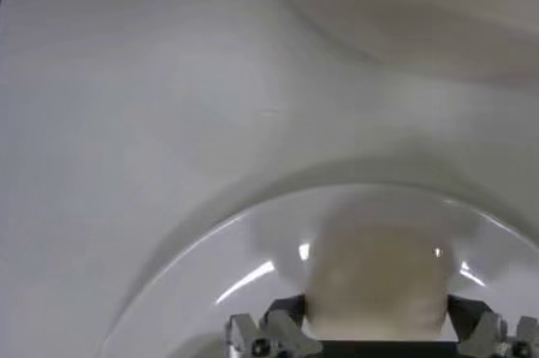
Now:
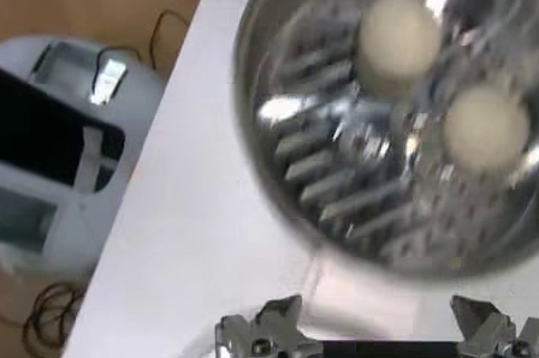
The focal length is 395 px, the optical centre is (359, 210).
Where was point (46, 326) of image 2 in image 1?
hidden
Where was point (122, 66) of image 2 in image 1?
out of view
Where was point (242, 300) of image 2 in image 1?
[239, 167]
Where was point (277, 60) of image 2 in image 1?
out of view
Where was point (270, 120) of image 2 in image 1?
out of view
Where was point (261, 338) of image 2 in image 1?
on the gripper
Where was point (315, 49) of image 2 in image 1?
out of view
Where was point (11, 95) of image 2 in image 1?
out of view
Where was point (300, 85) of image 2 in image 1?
out of view
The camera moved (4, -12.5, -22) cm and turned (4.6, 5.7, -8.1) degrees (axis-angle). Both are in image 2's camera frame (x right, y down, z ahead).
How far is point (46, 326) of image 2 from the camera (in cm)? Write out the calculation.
Same point in image 1: hidden, so can't triangulate
Estimated depth: about 102.3 cm
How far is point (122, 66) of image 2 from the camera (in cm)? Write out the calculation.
Same point in image 1: out of view, so can't triangulate
Estimated depth: about 100.3 cm
